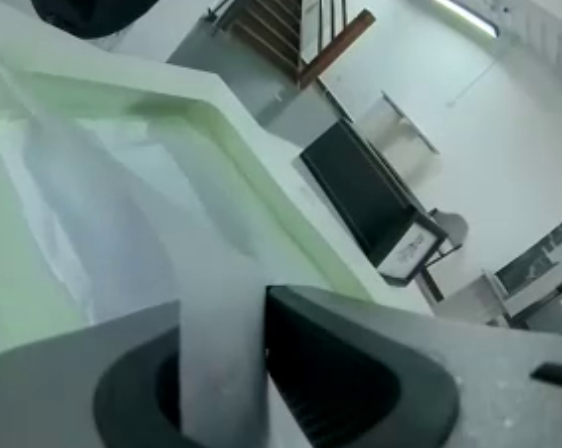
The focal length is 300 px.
Operator: Work out how far point (x=471, y=94) is from the camera's viewpoint. Tell me briefly.
Robot: 320 cm.
Operator: Please tell me the depth of point (x=457, y=230) as seen from the camera. Tell me briefly.
Robot: About 319 cm.
Operator: How far away does point (x=433, y=66) sit from the point where this was shot? Tell me briefly.
Robot: 343 cm from the camera.
Operator: Tell me which of point (x=527, y=153) and point (x=433, y=102) sits nearer to the lens. Tell me briefly.
Robot: The nearer one is point (x=527, y=153).
Operator: what's the real distance point (x=527, y=153) to point (x=412, y=44)
Tell me briefly.
Robot: Roughly 212 cm in a straight line.
Operator: Depth reading at point (x=445, y=123)? Tell me briefly.
Robot: The depth is 341 cm.
Operator: Determine the distance from point (x=433, y=102) to point (x=445, y=123). Tell me briefly.
Robot: They're about 34 cm apart.
